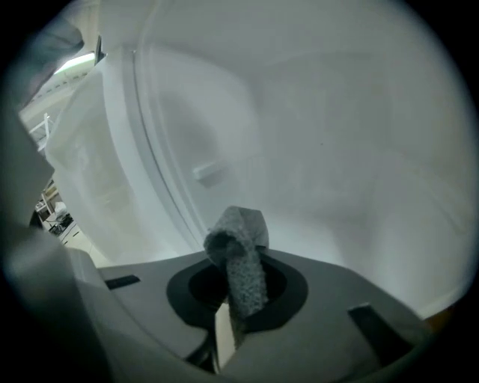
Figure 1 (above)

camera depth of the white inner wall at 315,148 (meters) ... 0.132
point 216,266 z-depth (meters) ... 0.069
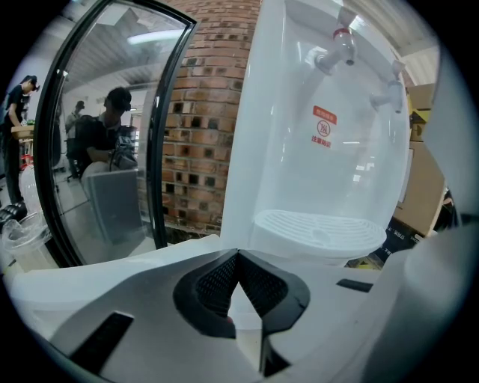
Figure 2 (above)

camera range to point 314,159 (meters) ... 0.120
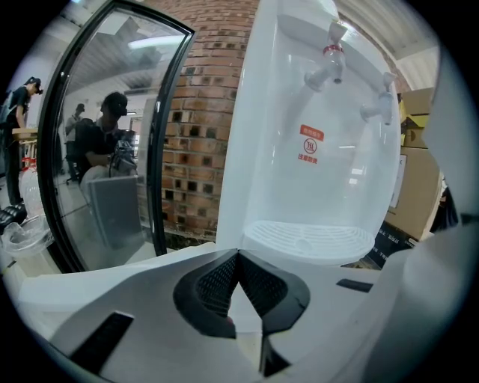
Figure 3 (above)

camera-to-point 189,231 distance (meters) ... 0.534
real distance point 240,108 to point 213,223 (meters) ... 0.512
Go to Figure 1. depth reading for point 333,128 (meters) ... 0.109
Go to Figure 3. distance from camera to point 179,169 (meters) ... 0.461
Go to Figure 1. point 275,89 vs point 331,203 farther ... point 331,203
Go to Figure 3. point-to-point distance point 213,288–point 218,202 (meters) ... 0.436
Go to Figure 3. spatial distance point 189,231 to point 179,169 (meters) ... 0.314
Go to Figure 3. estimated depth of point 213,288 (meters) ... 0.070
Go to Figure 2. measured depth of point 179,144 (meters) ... 0.426
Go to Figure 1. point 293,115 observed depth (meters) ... 0.128
